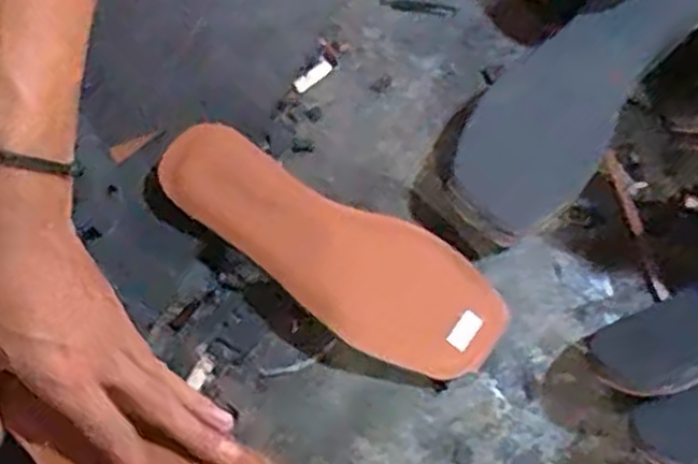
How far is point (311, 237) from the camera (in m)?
0.512
